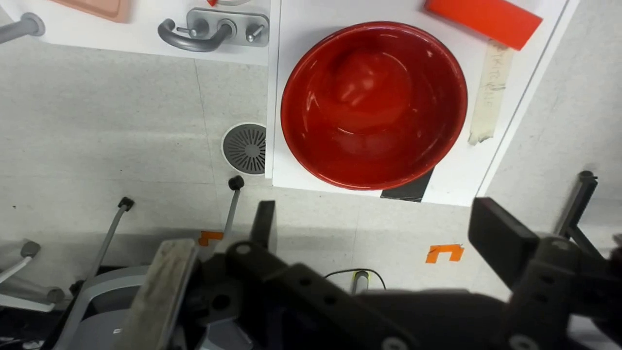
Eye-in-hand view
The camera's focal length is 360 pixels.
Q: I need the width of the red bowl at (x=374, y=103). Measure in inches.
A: About 6.1 in across.
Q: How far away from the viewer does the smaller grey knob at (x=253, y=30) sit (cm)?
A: Roughly 67.1 cm.
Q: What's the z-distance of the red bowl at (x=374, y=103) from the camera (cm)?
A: 33.6 cm or so.
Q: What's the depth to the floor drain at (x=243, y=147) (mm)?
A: Its depth is about 1395 mm.
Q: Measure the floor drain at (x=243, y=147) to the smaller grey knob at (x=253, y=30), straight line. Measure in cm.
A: Straight line: 75.9 cm.
